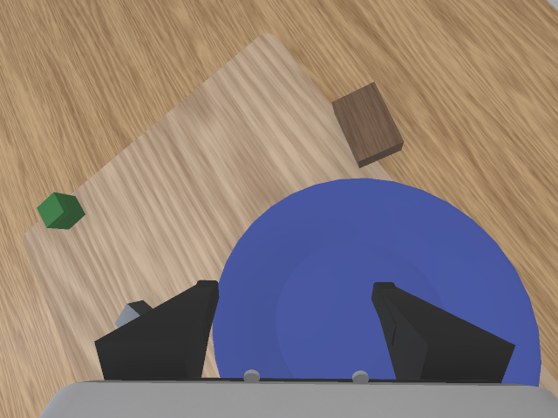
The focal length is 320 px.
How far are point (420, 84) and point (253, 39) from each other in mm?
167

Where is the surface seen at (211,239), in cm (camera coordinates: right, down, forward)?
(-6.5, 3.0, 30.9)

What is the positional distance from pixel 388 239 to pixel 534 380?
0.127 metres

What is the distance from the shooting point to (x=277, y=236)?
276mm

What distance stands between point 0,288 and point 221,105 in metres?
0.331

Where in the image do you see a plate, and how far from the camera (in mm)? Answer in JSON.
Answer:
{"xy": [331, 273], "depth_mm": 272}

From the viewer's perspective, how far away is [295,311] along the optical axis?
276 millimetres

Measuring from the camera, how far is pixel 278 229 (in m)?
0.275

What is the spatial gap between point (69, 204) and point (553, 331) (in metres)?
0.441

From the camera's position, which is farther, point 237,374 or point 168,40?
point 168,40

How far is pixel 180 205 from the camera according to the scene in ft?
1.059

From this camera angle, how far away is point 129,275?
0.328 m

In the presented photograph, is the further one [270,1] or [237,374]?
[270,1]

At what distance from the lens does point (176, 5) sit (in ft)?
1.167

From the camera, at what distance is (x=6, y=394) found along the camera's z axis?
35.1cm

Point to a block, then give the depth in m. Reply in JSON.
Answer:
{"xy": [367, 124], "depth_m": 0.260}

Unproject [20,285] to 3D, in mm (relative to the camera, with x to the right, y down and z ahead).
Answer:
(-292, 86, 365)

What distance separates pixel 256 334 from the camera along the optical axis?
0.907ft

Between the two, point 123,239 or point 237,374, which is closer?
point 237,374
